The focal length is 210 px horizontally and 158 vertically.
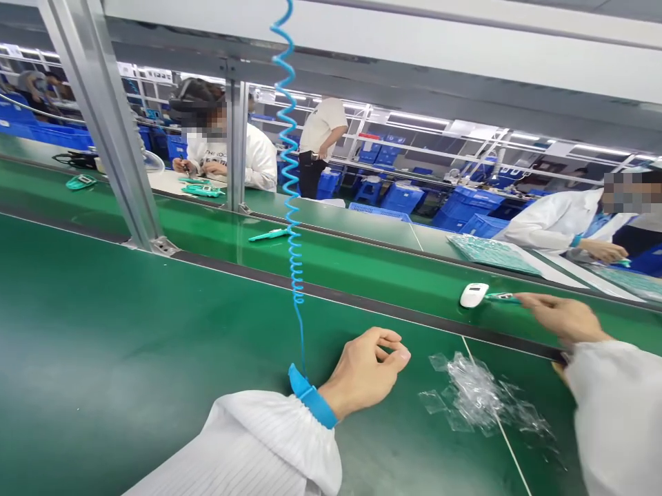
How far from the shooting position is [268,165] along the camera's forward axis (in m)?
0.986

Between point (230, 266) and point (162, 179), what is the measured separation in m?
0.736

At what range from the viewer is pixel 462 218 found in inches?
118.28

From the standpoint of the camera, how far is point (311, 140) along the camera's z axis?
1.902 m

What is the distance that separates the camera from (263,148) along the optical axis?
0.935 metres

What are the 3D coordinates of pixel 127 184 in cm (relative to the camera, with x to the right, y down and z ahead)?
(-33.6, -13.7, 32.2)

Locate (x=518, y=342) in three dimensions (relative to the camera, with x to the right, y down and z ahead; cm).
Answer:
(36.2, 24.3, 45.0)

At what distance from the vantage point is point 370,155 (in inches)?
221.33

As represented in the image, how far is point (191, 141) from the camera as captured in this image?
94.7 centimetres

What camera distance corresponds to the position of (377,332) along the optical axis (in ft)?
1.025

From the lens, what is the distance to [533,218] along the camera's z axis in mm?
1048

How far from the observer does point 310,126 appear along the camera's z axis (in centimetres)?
186.9

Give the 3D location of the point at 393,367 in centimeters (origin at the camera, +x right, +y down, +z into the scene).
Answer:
(7.5, 19.2, 26.8)
